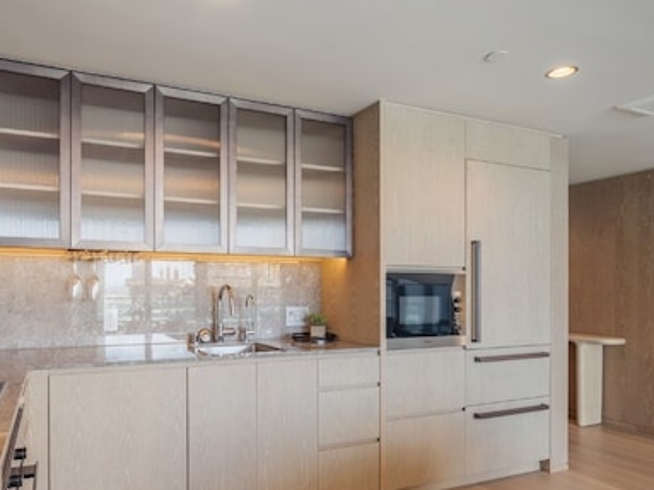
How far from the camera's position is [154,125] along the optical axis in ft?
7.85

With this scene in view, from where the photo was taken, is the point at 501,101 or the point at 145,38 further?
the point at 501,101

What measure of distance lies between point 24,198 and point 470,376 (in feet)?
8.93

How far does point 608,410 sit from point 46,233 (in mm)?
5031

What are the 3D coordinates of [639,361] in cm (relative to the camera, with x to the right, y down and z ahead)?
(266, 104, 469)

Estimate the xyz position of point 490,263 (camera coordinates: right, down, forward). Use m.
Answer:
(0.98, 0.13, 3.21)

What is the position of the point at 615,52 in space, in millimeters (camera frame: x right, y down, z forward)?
(1222, -835, 2402)

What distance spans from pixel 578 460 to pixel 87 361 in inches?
139

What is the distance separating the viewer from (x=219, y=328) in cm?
279

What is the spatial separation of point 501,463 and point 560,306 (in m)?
1.13

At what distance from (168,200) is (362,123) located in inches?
50.8

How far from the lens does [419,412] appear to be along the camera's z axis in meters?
2.86

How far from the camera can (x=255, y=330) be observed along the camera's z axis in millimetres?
2945

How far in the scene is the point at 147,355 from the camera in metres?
2.17

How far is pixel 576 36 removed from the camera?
224cm

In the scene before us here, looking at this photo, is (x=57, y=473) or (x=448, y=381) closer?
(x=57, y=473)

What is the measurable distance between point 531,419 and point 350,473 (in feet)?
4.70

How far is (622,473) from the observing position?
3.52 metres

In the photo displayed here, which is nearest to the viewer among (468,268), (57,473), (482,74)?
(57,473)

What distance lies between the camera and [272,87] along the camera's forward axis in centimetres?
257

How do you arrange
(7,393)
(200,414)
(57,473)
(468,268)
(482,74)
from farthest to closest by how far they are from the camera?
(468,268) → (482,74) → (200,414) → (57,473) → (7,393)

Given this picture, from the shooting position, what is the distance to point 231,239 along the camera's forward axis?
2583mm
